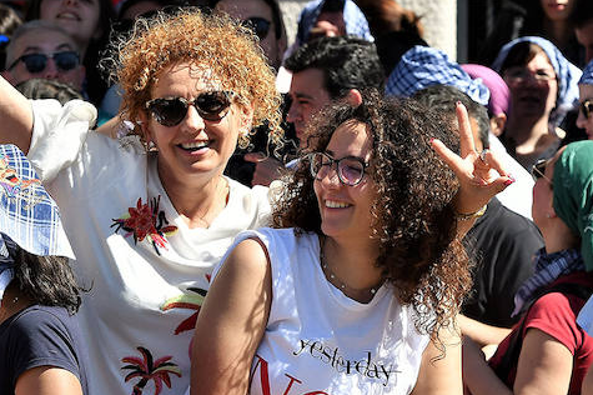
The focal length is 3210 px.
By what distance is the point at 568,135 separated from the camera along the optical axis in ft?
45.0

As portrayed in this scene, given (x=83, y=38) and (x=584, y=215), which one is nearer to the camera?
(x=584, y=215)

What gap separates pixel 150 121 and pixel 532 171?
4.37m

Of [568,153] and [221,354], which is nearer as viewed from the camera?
[221,354]

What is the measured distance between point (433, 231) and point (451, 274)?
0.35ft

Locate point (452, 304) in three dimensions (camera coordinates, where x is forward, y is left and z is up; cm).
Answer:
(722, -35, -24)

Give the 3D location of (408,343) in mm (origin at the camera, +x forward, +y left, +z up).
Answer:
(7221, -253, -327)

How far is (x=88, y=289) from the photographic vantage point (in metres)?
7.64

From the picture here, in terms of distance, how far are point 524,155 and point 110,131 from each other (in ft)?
16.4

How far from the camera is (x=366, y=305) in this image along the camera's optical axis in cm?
716

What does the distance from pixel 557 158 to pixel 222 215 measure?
61.0 inches

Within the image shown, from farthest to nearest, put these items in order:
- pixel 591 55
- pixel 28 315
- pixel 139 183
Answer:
pixel 591 55, pixel 139 183, pixel 28 315

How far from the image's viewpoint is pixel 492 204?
403 inches

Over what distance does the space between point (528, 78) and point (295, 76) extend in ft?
6.23

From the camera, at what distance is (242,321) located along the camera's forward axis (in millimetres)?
6968

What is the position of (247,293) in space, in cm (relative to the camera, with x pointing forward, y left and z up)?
(699, 11, -21)

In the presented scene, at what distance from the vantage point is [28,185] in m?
6.96

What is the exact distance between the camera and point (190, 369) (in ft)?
24.3

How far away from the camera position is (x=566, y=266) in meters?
9.18

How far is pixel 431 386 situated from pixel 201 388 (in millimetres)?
637

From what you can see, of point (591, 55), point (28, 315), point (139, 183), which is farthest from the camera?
point (591, 55)

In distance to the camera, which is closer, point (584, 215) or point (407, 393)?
point (407, 393)

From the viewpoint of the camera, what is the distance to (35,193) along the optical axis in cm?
694
